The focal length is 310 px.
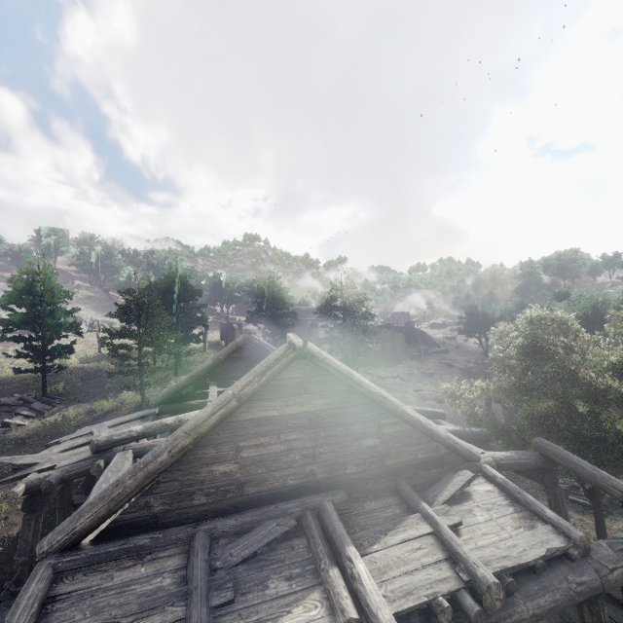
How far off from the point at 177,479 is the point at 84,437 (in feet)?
26.8

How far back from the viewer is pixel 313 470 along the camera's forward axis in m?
6.30

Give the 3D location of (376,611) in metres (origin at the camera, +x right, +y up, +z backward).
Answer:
(0.86, -3.98, -4.13)

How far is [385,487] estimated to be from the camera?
21.6 feet

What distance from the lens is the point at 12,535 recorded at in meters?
11.7

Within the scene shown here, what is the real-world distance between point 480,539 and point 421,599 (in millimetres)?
1723

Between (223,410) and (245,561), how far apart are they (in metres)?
2.35

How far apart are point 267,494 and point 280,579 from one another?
1.48 meters

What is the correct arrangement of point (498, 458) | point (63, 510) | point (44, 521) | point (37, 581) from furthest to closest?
point (44, 521) → point (63, 510) → point (498, 458) → point (37, 581)

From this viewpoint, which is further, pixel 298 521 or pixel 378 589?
pixel 298 521

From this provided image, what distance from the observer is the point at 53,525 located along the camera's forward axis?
481 inches

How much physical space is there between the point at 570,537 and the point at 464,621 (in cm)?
266

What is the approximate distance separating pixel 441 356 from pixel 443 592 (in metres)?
52.3

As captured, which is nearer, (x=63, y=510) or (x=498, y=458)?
(x=498, y=458)

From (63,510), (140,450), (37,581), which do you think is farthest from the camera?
(63,510)

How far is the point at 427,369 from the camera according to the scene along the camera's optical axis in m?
46.9

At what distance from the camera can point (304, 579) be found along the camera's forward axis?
4691 mm

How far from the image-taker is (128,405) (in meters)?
23.4

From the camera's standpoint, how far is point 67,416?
21.5m

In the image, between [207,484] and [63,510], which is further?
[63,510]

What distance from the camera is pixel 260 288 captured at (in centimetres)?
3338

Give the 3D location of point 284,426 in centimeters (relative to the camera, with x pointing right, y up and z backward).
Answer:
(-53, -227, -614)

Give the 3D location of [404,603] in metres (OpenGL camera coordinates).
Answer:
(1.33, -4.16, -4.45)
